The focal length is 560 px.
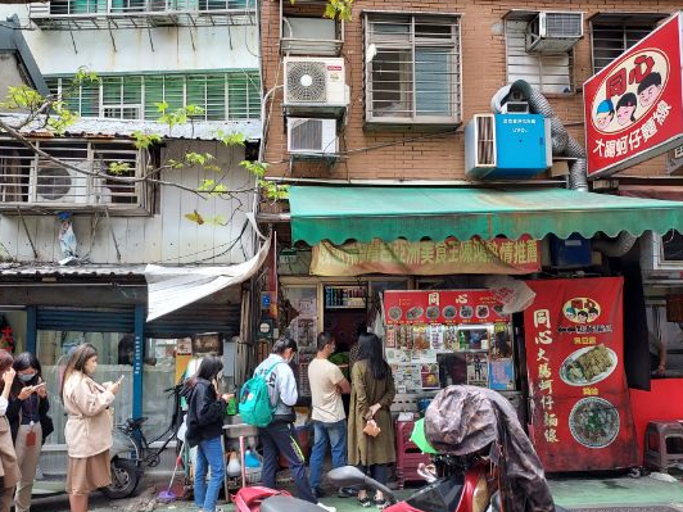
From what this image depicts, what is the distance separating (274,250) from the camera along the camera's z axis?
7.72 m

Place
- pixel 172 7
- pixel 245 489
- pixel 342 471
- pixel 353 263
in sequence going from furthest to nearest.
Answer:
pixel 172 7 → pixel 353 263 → pixel 245 489 → pixel 342 471

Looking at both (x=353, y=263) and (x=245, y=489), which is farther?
(x=353, y=263)

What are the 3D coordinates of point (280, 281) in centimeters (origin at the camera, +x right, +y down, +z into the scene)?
(-96, 41, 872)

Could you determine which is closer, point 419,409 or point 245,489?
point 245,489

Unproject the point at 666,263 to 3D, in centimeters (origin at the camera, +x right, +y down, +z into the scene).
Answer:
(456, 11, 803)

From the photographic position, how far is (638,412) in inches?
316

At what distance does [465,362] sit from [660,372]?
323 cm

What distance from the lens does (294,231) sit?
603 cm

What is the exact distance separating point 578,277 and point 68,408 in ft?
22.3

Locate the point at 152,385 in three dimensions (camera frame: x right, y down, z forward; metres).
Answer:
(-2.92, 2.00, 8.41)

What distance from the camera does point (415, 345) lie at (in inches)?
303

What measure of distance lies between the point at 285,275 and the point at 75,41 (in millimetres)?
8894

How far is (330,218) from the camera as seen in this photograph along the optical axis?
20.0 ft

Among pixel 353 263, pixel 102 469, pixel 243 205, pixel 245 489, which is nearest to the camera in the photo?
pixel 245 489

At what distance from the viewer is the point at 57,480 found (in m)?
7.48

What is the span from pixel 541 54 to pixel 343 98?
3368 mm

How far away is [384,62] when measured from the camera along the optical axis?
863 centimetres

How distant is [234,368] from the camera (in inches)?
325

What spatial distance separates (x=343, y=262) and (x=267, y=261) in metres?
1.19

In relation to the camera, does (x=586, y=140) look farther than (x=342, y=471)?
Yes

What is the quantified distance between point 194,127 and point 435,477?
762 centimetres

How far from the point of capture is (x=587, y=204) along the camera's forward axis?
6.72 m
